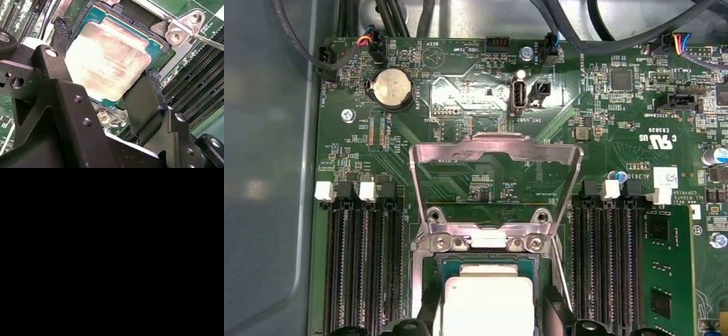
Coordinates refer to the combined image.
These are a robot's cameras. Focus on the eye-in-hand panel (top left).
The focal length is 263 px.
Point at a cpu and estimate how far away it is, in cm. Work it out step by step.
Pixel: (106, 62)
Opposite edges: (74, 39), (138, 77)
Size in the image = √((138 − 74)² + (77 − 39)²) = 74 px
Physical size ≈ 4.2 cm
Distance = focal length × physical size ÷ size in the image = 263 × 4.2 ÷ 74 = 14.9 cm
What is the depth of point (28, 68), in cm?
10.1
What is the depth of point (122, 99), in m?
0.17
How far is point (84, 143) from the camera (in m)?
0.07
